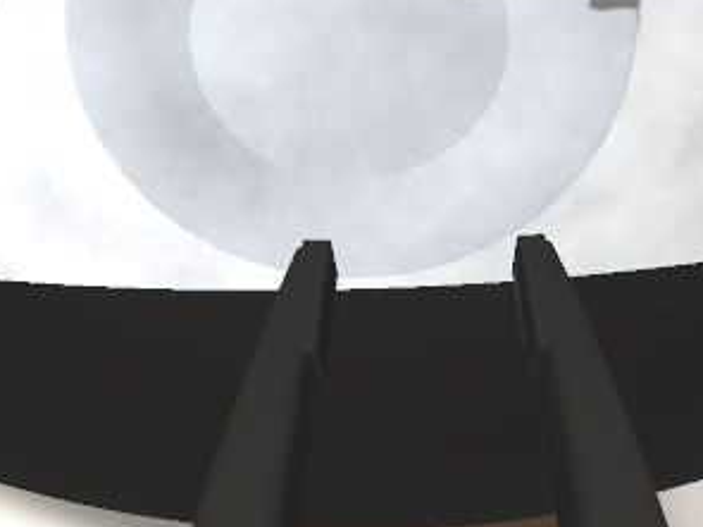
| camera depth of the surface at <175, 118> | 220 mm |
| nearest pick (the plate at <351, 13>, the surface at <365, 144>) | the plate at <351, 13> |
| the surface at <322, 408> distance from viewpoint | 2400 mm |
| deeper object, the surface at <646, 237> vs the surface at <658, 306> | the surface at <658, 306> |
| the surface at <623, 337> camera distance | 2009 mm |
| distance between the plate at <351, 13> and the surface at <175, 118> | 91 mm |
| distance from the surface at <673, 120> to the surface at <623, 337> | 2072 mm |
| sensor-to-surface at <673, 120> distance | 221 mm |
